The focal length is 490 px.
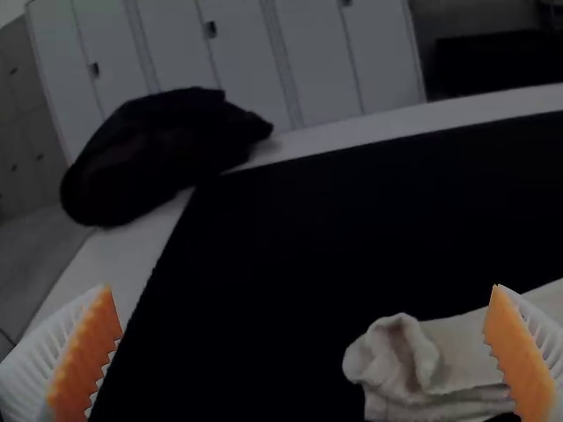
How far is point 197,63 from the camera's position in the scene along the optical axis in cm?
328.4

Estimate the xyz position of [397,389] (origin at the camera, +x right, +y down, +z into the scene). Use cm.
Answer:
(6.0, 11.3, 29.9)

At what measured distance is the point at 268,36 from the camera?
3.20 metres

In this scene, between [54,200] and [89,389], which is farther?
[54,200]

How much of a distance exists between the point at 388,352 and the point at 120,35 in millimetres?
3492

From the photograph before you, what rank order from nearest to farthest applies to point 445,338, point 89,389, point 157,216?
point 89,389 → point 445,338 → point 157,216

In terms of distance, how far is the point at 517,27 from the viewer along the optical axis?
3.58m

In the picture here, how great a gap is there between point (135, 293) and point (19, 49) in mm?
3630

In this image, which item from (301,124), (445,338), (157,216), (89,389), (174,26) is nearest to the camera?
(89,389)

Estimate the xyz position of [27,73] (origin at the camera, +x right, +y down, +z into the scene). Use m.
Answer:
(-2.322, -1.217, 3.196)

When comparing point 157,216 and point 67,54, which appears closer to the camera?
point 157,216

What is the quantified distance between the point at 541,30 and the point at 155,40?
315.5 cm

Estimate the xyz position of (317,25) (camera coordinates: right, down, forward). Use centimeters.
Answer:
(7.1, -136.2, 317.0)

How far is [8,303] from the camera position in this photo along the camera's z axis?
2.37 meters

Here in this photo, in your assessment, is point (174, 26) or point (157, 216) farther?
point (174, 26)

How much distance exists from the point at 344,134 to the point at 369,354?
72.4 cm

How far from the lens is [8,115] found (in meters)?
3.35

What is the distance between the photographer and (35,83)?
3.24m

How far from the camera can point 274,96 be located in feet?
11.24

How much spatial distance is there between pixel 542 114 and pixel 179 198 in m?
0.72

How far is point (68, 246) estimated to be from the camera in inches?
115.06

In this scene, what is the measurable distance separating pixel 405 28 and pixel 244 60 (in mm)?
1188

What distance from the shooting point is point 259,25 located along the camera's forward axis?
10.373 ft
